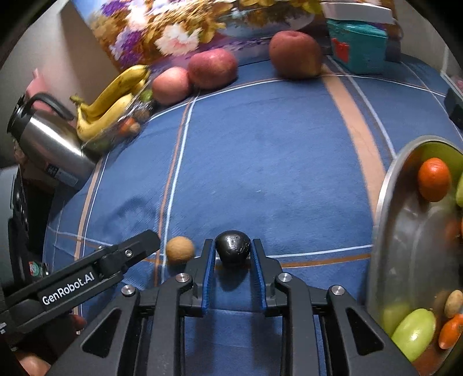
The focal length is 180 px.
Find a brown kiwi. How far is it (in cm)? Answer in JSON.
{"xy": [179, 250], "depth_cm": 13.7}
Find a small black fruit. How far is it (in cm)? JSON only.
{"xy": [233, 250], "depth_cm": 11.2}
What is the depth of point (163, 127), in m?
0.244
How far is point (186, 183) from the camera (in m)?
0.184
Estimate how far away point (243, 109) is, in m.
0.197
